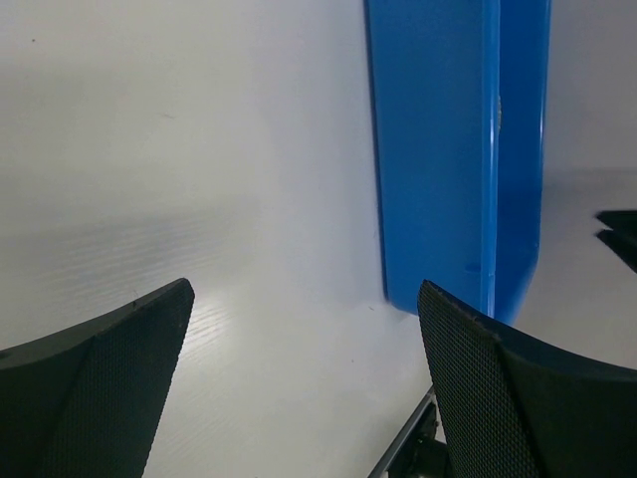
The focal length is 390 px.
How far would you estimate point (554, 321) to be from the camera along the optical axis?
0.76m

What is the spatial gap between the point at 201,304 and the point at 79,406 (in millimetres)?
214

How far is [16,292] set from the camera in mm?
195

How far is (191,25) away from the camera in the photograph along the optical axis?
0.864 ft

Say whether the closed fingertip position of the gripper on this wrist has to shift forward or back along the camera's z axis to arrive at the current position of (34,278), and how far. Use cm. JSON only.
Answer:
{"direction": "forward", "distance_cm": 5.1}

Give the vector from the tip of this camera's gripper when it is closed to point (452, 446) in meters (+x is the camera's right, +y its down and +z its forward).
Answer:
(0.044, 0.041, -0.040)

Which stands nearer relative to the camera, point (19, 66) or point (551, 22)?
point (19, 66)

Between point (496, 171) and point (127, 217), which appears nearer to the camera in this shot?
point (127, 217)

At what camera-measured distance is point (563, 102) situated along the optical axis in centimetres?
64.7

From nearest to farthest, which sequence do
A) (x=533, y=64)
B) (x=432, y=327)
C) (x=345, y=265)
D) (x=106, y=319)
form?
1. (x=106, y=319)
2. (x=432, y=327)
3. (x=345, y=265)
4. (x=533, y=64)

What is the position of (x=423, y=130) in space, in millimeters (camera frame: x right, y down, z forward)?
(114, -121, 424)

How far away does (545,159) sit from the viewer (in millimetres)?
686

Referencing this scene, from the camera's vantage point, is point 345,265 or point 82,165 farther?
point 345,265

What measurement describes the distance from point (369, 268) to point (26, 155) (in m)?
0.38

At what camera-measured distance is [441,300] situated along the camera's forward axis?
119mm

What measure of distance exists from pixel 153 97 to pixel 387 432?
1.829 feet

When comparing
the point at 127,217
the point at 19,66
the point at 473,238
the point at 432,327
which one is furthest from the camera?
the point at 473,238

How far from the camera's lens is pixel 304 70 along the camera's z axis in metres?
0.36

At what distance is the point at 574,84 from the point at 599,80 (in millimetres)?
33

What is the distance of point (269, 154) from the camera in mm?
335

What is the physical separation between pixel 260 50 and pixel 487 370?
1.006 feet

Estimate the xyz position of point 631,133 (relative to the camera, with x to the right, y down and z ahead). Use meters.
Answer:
(0.495, -0.172, 0.611)

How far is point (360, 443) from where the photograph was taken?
0.52m

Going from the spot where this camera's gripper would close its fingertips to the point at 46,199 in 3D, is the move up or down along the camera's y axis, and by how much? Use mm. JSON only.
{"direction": "up", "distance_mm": 39}

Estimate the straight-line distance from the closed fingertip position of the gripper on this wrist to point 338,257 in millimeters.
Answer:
290

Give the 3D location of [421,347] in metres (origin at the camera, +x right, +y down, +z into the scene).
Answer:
(0.180, 0.182, 0.681)

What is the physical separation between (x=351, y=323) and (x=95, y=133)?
0.34 meters
